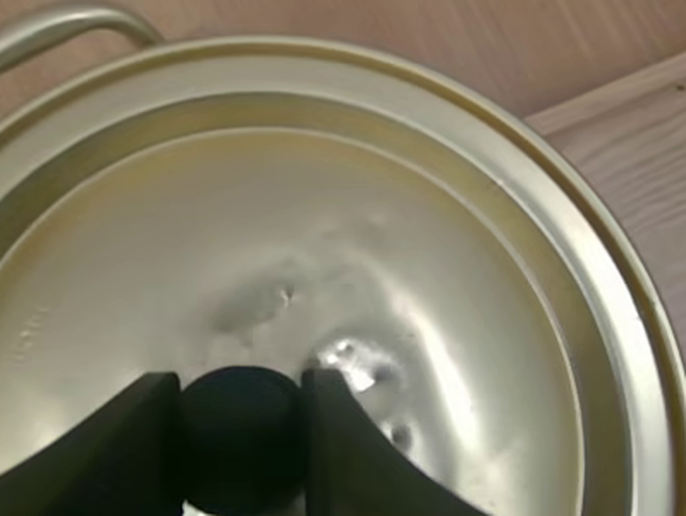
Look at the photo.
(1) Say the depth of the pot handle near (42, 42).
Solution: 145 millimetres
(2) What's the distance from my viewpoint to the lid near (446, 308)?
Solution: 148 millimetres
(3) What's the camera's distance to pixel (291, 329)?
Solution: 147 millimetres
(4) Pixel (52, 222) is how far from the camera?
Solution: 145 millimetres
(5) Pixel (623, 67) or pixel (368, 339), farther from camera?
Solution: pixel (623, 67)
(6) How far are the lid near (446, 308) and the pot handle near (42, 42) from each other?
Solution: 107 millimetres
(7) How far is pixel (291, 329) located from pixel (52, 222)?
Solution: 58 millimetres
(8) Can you estimate how far pixel (637, 401) is from pixel (368, 339)?
Solution: 59 millimetres
